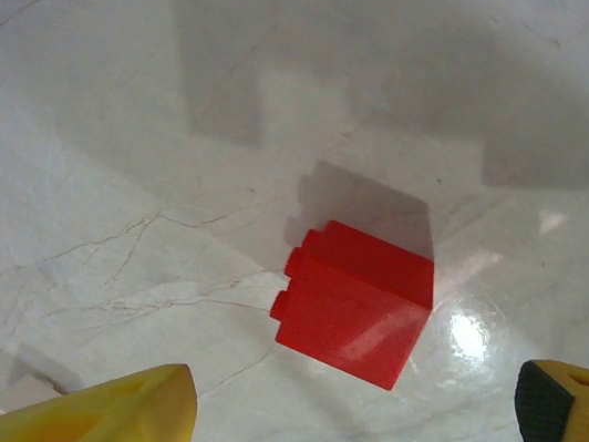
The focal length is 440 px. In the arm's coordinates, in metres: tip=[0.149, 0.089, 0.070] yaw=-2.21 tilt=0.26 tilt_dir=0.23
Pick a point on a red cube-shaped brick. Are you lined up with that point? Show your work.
Red cube-shaped brick: pixel (354, 304)
Spot straight below the gripper: (377, 316)
Offset right in the image ≈ -0.007 m
Offset up in the image ≈ 0.004 m
Image right, in the arm's axes = (cos(yaw), sin(yaw)) = (cos(-2.21), sin(-2.21)) = (-0.597, -0.803)
Image up, in the arm's axes = (-sin(yaw), cos(yaw)) = (0.803, -0.597)
Move = offset right · image right + offset up · image up = -0.007 · (-0.597, -0.803) + 0.004 · (0.803, -0.597) = (0.007, 0.003) m
Target = tip + move = (0.149, 0.089) + (0.007, 0.003) = (0.156, 0.092) m
Distance to move = √(0.007² + 0.003²) = 0.008 m
Lined up (within 0.02 m)? 0.008 < 0.02, so yes
